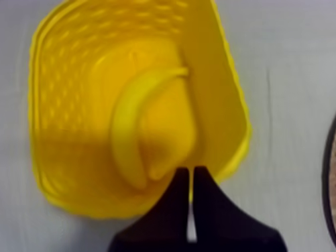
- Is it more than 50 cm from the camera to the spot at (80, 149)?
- No.
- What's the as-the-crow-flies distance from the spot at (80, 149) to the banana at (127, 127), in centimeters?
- 6.4 cm.
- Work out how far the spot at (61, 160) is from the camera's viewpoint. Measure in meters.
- 0.248 m.
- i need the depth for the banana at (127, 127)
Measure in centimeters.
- 31.4 cm.
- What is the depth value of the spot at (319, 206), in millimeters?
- 270 mm.
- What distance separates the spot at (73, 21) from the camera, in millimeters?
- 276 mm.
